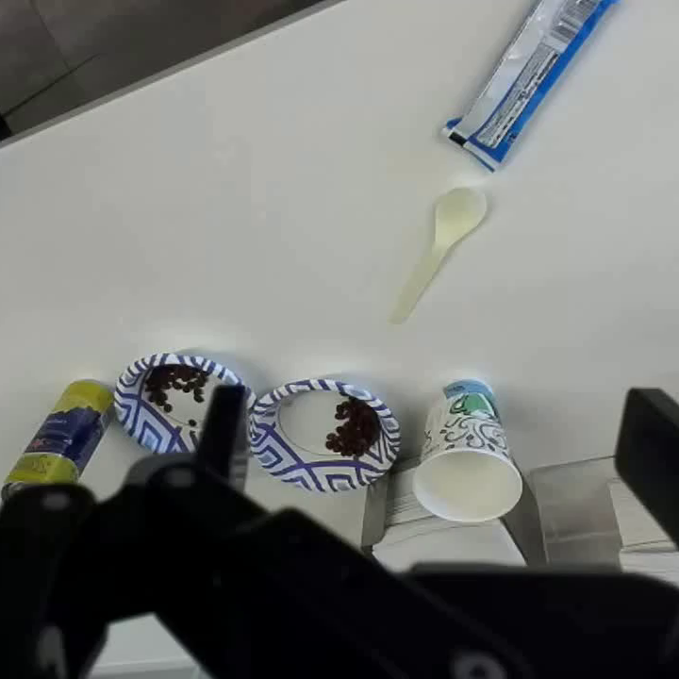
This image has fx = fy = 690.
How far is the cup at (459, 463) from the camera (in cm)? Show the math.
Physical span ≈ 10.9 cm
Endpoints: (438, 399), (479, 521)
Span in the image = √((479 − 438)² + (521 − 399)²) = 129 px
Distance from the camera = focal length × physical span / span in the image = 690 × 10.9 / 129 = 58.3 cm
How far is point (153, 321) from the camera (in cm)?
66.7
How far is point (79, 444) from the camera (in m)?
0.67
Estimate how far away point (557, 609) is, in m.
0.09
